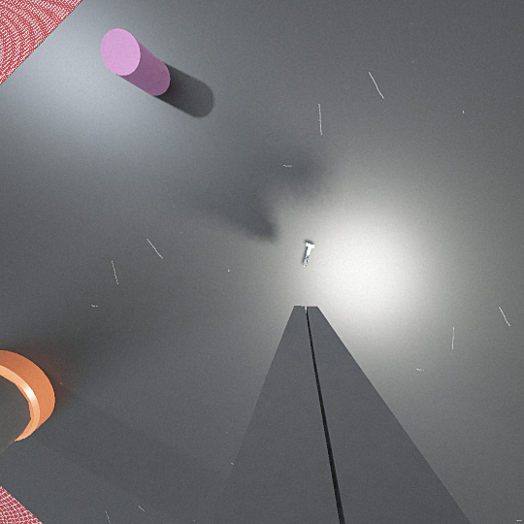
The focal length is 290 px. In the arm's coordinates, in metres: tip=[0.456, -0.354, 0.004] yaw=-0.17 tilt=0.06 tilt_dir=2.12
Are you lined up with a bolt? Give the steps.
Bolt: at (308, 252)
Spot straight below the gripper: (303, 269)
Error right in the picture ~ 0.002 m
Error up in the picture ~ 0.016 m
Picture right, in the arm's axes = (cos(yaw), sin(yaw)) = (cos(-0.17), sin(-0.17)) = (0.986, -0.169)
Picture up, in the arm's axes = (-sin(yaw), cos(yaw)) = (0.169, 0.986)
Move = error right * picture right + error up * picture up = 0.002 * (0.986, -0.169) + 0.016 * (0.169, 0.986) = (0.005, 0.015) m
Goal = tip + move = (0.456, -0.354) + (0.005, 0.015) = (0.461, -0.339) m
Distance to move = sqrt(0.005**2 + 0.015**2) = 0.016 m
Lined up (within 0.02 m)? 0.016 < 0.02, so yes
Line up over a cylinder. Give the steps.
Cylinder: at (134, 62)
Spot straight below the gripper: (303, 269)
Error right in the picture ~ -0.103 m
Error up in the picture ~ 0.134 m
Picture right, in the arm's axes = (cos(yaw), sin(yaw)) = (cos(-0.17), sin(-0.17)) = (0.986, -0.169)
Picture up, in the arm's axes = (-sin(yaw), cos(yaw)) = (0.169, 0.986)
Move = error right * picture right + error up * picture up = -0.103 * (0.986, -0.169) + 0.134 * (0.169, 0.986) = (-0.079, 0.150) m
Goal = tip + move = (0.456, -0.354) + (-0.079, 0.150) = (0.377, -0.204) m
Distance to move = sqrt((-0.079)**2 + 0.150**2) = 0.170 m
Lined up before the move (within 0.02 m)? 0.170 >= 0.02, so no
